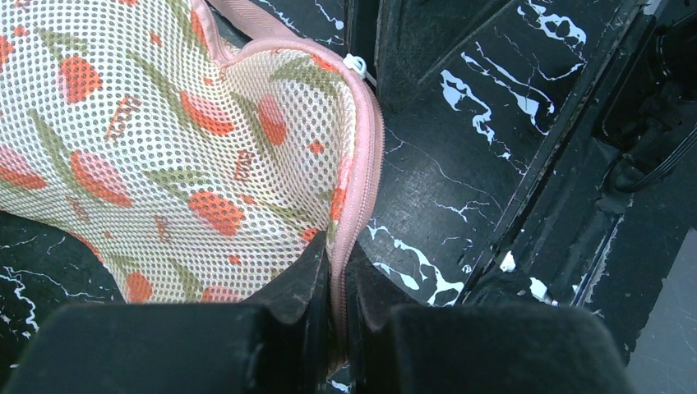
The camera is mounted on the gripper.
[INFO] camera-to-bag at <164, 148> distance: 6 in.
[INFO] dist the spot at <38, 304> to the bag at <164, 148>: 6 in.
[INFO] the spot at <202, 228> distance from lens: 6 in.
[INFO] range to the spot at <38, 304>: 8 in.
[INFO] the spot at <157, 190> depth from viewpoint: 6 in.
[INFO] depth at the spot at <542, 117>: 11 in.
[INFO] viewer distance to the spot at <495, 55>: 11 in.
[INFO] depth at the spot at <620, 38>: 11 in.
